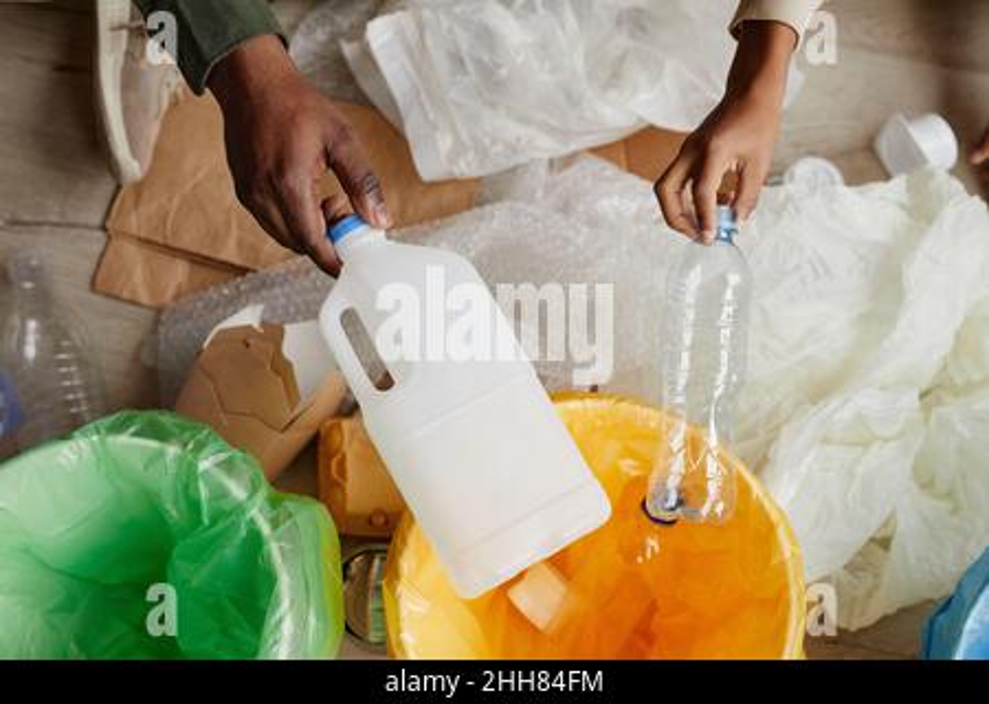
Before the grasp: does the clear plastic bottle @ <702, 377> fit within a 7cm grip aperture? Reply YES or NO. -> YES
How much distance lies between the clear plastic bottle @ <702, 377> and the yellow plastic bin @ <618, 570>, point to point in cm? -> around 15.6cm
What's your best estimate of how long the clear plastic bottle @ <702, 377> is in cm? -> around 22.0cm
camera to the yellow plastic bin @ <618, 570> distance pls
Use cm. -> around 99.3cm
